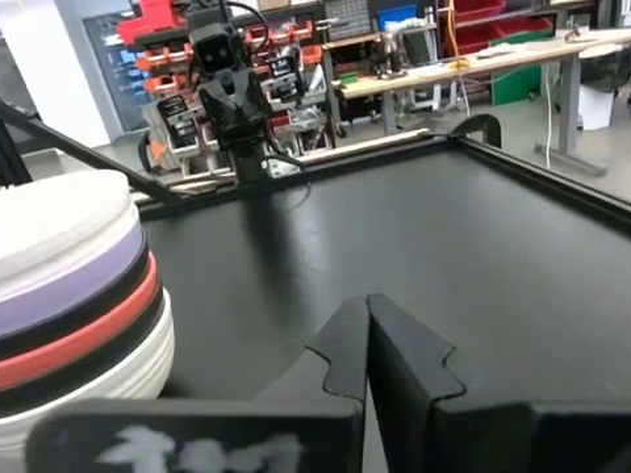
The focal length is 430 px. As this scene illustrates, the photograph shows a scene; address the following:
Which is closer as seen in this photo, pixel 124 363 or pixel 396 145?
pixel 124 363

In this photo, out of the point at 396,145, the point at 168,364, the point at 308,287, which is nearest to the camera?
the point at 168,364

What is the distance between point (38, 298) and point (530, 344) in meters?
0.300

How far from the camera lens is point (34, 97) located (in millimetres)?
4354

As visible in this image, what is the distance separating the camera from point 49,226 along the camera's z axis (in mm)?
225

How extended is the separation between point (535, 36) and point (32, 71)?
182.96 inches

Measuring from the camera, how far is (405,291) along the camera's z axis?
0.378 m

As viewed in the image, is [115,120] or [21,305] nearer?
[21,305]

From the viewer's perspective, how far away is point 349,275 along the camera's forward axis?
420 mm

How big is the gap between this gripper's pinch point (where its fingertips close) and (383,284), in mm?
290

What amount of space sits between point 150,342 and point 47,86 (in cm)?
510.4

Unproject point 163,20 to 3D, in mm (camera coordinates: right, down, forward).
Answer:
(-772, -1100, 2176)

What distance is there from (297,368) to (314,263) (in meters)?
0.389

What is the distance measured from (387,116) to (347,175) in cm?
191.6

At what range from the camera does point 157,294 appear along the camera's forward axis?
0.283 metres

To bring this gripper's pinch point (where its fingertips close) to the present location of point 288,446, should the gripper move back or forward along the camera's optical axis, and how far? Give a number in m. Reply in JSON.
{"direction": "back", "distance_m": 0.073}

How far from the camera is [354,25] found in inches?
132.04

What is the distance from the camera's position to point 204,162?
2187mm

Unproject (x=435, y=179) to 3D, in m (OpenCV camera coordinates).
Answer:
(0.170, -0.081, 0.600)

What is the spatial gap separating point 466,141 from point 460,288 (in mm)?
407

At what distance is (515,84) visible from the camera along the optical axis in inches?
147.64

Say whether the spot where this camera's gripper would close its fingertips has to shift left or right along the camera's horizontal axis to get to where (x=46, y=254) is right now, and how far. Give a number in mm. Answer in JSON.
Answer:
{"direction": "left", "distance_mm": 143}

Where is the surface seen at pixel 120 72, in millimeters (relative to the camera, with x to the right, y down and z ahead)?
(-2082, -1745, 4568)

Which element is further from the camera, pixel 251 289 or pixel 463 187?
pixel 463 187

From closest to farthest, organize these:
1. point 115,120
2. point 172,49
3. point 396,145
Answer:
point 396,145
point 172,49
point 115,120

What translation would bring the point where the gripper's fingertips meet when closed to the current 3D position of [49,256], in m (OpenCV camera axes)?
(-0.142, -0.009, 0.100)

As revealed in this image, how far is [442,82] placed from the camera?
2.169 metres
